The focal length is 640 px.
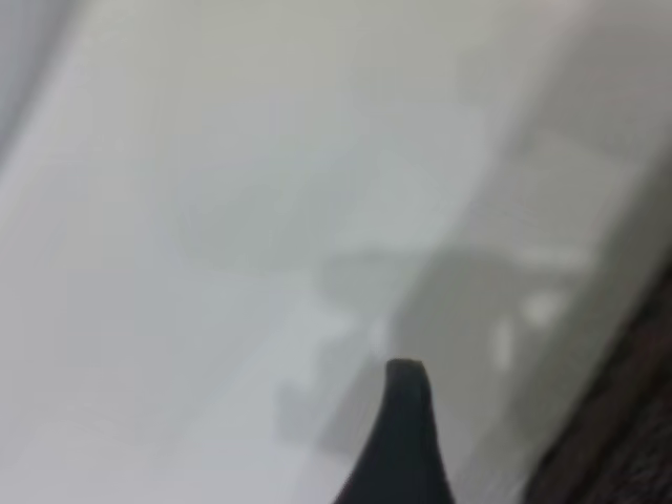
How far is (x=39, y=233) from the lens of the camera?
348 millimetres

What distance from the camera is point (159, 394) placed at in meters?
0.335

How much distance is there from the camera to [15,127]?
35.2 cm

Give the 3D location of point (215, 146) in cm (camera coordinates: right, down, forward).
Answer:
(-6.7, -6.0, 34.0)

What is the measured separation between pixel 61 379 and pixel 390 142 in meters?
0.211

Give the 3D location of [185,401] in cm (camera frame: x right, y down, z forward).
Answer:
(-8.1, 7.3, 33.3)

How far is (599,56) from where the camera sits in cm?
30.2

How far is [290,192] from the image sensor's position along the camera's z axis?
0.334 metres

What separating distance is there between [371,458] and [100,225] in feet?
0.952

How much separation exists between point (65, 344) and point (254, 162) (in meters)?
0.139

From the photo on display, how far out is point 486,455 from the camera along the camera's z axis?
31.2 cm

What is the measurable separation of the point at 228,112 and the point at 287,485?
0.636ft

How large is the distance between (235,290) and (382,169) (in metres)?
0.098

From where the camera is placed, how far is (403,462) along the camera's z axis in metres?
0.090

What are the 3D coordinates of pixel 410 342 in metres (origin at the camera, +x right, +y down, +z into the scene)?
(0.033, 0.041, 0.317)

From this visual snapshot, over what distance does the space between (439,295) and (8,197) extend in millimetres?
236

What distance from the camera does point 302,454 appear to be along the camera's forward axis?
0.325m

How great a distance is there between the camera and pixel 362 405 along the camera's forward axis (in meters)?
0.324
